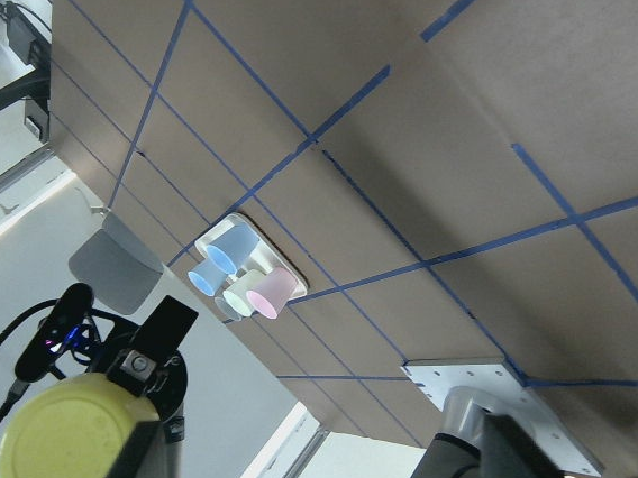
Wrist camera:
**how much further forward from the gripper tips to the yellow IKEA cup
Reply in plain English.**
Depth-wise, along the approach, the yellow IKEA cup lies in front of the fingers by 15.8 cm.

**side-to-side offset of the yellow IKEA cup from fingertips
Reply in plain English.**
For the fingers to line up with the yellow IKEA cup, the hand should shift 15.1 cm to the left.

**I'm the arm. In my wrist camera, how far is the yellow IKEA cup above or below where I'm pointing? Reply in plain English.**
In the wrist view, the vertical jog that puts the tool tip in line with the yellow IKEA cup is 8.7 cm down.

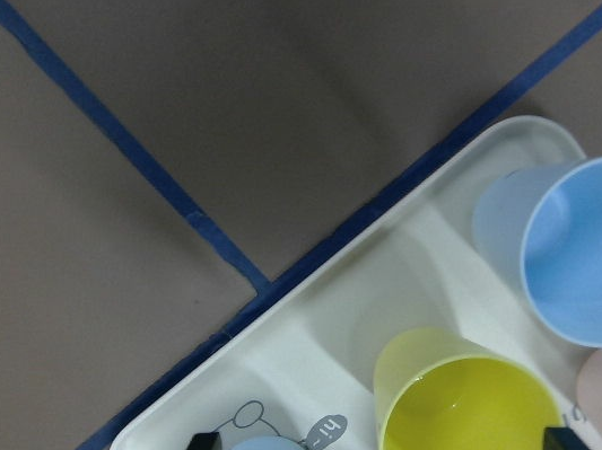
**how much further forward from the gripper tips to the yellow IKEA cup
Reply in plain English.**
Depth-wise, along the approach, the yellow IKEA cup lies in front of the fingers by 11.1 cm.

**side-to-side offset of the yellow IKEA cup from fingertips
Reply in plain English.**
For the fingers to line up with the yellow IKEA cup, the hand should shift 5.3 cm to the right.

